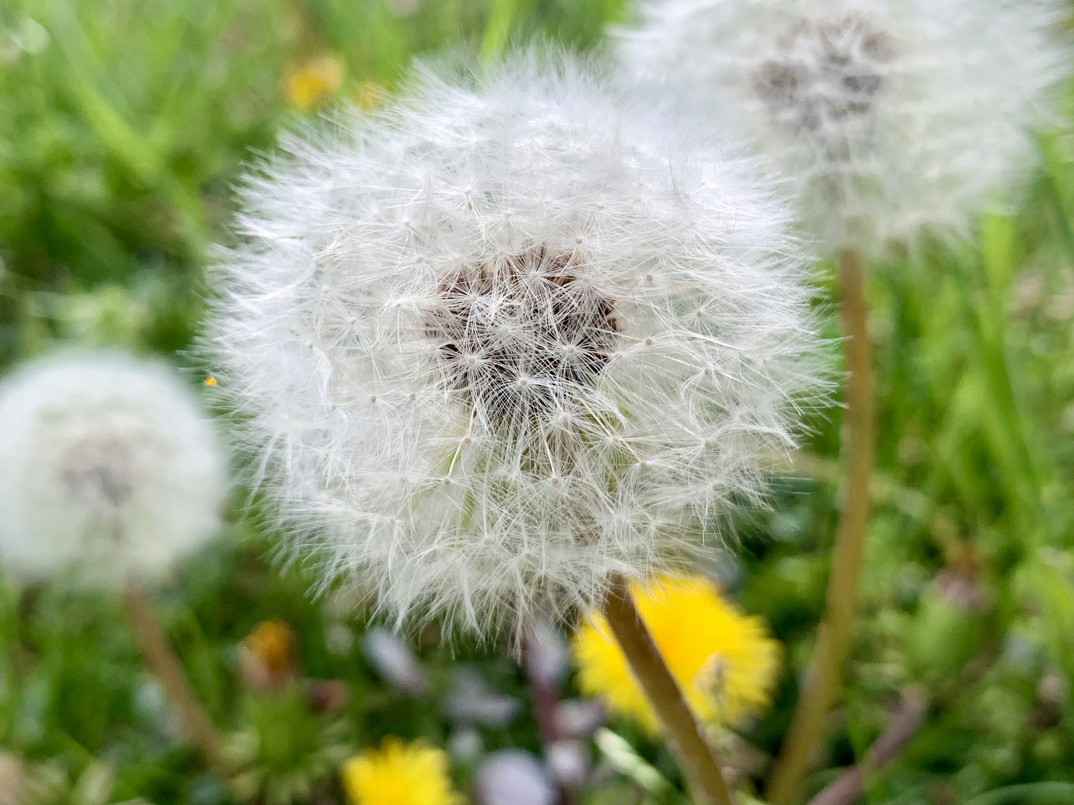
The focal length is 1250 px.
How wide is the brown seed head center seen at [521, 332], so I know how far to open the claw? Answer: Approximately 1.4 centimeters.
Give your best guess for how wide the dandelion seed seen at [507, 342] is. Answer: Best guess: 4.8 centimeters.
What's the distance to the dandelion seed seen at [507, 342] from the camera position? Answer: Roughly 10.8 centimeters.
